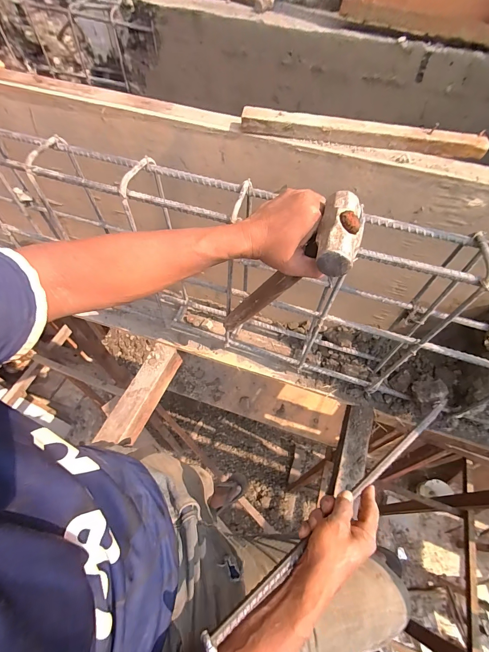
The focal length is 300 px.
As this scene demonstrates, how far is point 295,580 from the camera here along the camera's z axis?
0.32 meters

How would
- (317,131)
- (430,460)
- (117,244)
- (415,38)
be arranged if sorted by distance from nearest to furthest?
1. (117,244)
2. (317,131)
3. (415,38)
4. (430,460)

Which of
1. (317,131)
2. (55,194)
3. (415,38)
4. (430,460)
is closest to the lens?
(317,131)

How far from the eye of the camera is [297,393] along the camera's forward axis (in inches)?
68.04

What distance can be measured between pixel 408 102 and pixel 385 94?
0.07m

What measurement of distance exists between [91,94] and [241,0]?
2.215 feet

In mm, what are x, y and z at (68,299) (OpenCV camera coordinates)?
(-196, -27, 347)

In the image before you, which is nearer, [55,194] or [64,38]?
[55,194]

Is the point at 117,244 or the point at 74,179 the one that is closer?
the point at 117,244

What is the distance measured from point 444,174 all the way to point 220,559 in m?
0.63

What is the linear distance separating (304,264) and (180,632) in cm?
45.9

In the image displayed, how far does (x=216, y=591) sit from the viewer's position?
1.244 feet

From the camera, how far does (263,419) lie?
168.2cm

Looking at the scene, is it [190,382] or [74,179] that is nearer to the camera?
[74,179]

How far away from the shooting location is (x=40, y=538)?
0.686 feet

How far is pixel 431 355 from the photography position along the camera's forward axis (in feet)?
1.98

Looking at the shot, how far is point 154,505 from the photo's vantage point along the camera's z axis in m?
0.40

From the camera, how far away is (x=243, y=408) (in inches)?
66.62

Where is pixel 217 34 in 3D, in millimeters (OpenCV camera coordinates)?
(-70, -778, 867)

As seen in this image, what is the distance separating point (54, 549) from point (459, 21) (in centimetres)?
117.4

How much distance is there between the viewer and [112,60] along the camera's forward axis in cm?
121.1

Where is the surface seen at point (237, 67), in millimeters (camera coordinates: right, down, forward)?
(-15, -727, 905)

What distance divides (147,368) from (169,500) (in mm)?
308
